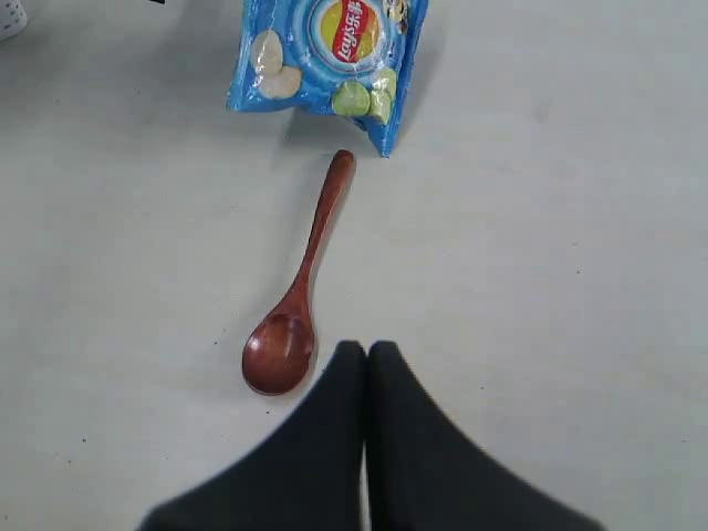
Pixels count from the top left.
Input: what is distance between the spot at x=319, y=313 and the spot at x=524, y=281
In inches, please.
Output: Looks like 5.3 inches.
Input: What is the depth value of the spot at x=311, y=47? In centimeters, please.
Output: 37.1 centimeters.
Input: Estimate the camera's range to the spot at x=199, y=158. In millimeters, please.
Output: 399 millimeters from the camera.
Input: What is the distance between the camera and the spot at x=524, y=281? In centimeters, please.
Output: About 35.2 centimeters.
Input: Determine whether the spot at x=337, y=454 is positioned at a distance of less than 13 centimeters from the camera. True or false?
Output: true
